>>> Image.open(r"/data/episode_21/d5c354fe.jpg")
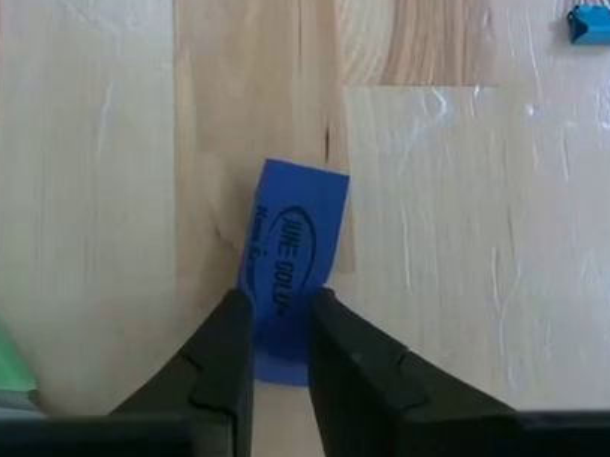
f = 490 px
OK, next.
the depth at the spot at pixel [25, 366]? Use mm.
98 millimetres.
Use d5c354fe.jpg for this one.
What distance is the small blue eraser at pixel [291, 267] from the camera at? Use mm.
100 millimetres.
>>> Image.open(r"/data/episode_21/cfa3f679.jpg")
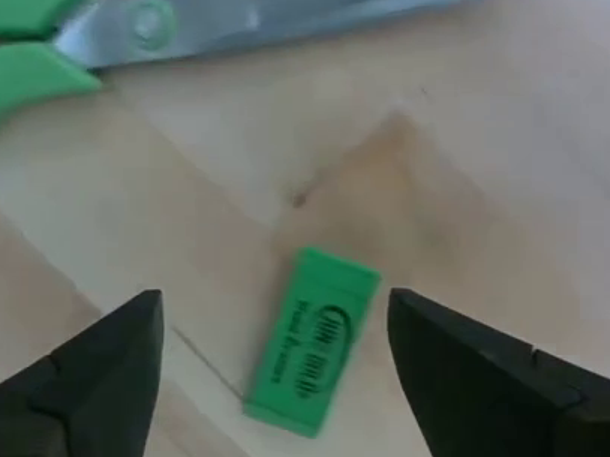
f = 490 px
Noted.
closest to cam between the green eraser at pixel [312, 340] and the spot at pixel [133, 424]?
The spot at pixel [133, 424].
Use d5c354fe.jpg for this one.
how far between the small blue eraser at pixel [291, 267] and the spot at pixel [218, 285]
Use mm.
21 millimetres.
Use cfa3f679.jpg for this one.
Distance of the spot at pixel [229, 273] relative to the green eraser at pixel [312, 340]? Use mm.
27 millimetres.
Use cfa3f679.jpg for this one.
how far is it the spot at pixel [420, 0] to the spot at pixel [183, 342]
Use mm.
102 millimetres.
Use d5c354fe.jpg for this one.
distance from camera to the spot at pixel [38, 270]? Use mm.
103 millimetres.
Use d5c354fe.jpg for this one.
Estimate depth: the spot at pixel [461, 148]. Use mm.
128 millimetres.
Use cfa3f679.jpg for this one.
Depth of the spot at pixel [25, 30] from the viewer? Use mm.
113 millimetres.
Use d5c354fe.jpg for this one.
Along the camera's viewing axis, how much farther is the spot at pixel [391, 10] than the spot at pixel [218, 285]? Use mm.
20 millimetres.
